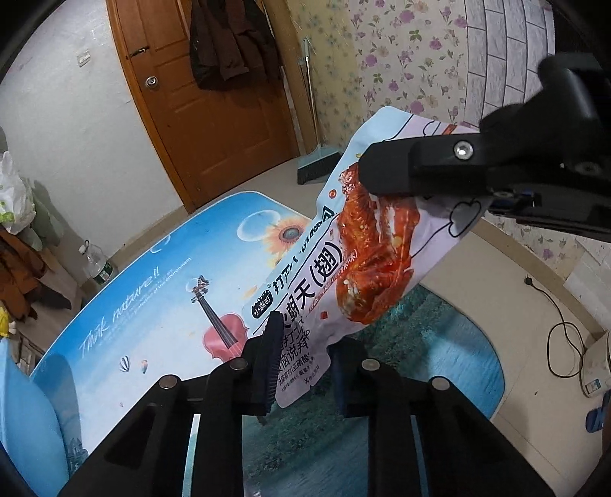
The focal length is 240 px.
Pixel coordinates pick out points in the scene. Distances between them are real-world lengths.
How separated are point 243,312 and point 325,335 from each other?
9.1 cm

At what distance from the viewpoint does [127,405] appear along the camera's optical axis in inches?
4.85

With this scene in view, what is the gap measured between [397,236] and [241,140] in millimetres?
1542

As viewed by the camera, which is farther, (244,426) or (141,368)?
(141,368)

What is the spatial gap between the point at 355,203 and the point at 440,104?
97.6cm

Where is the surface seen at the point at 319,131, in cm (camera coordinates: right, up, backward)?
(9.9, 83.0, -136.8)

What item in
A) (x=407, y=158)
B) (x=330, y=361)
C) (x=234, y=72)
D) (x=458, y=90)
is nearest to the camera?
(x=407, y=158)

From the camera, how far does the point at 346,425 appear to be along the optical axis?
10.3 centimetres

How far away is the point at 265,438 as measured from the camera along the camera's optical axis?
0.344 ft

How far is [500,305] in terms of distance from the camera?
63.3 cm

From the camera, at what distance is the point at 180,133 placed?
108.6 centimetres

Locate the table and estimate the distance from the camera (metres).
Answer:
(152,290), 0.211 metres

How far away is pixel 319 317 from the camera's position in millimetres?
101

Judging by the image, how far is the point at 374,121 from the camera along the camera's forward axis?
0.304 feet

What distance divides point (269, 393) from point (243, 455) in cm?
7.7

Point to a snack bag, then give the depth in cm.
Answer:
(354,244), 9.1 cm

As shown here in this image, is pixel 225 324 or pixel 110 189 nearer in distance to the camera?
pixel 225 324

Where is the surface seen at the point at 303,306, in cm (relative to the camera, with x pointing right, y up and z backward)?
(0.0, -2.3, -11.0)

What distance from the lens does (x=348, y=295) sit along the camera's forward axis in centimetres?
9.0

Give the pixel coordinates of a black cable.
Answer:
[564, 328]
